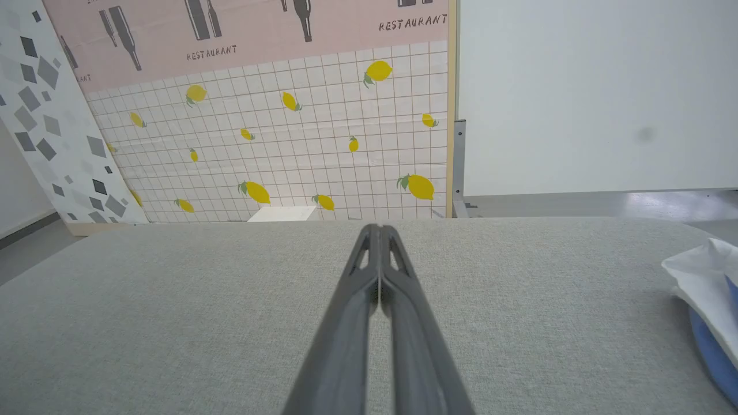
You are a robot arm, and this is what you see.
how far is it the spot at pixel (523, 226) to the spot at pixel (333, 132)
(Unit: centimetres) Roughly is fine. Answer: 65
Which is farther out, the spot at pixel (333, 132) or the spot at pixel (523, 226)? Answer: spot at pixel (333, 132)
How far does the spot at pixel (136, 169) lie from the point of view of this shot, in centimetres? Roughly is fine. Answer: 110
The spot at pixel (216, 170) and the spot at pixel (136, 169): distance, in centimetres? Roughly is fine. Answer: 37
what depth is the spot at pixel (216, 170) at
(Unit: centimetres) Roughly is fine. Answer: 104
In the actual world, the spot at pixel (430, 50) is how far from the spot at pixel (89, 255), in centimetres? Roughly is fine. Answer: 86
Which of the spot at pixel (89, 255) and the spot at pixel (668, 281) is at the front, depth-wise? Answer: spot at pixel (668, 281)
I'd like the distance from the camera to the spot at pixel (430, 50). (Unit: centimetres) Roughly is fine. Answer: 75
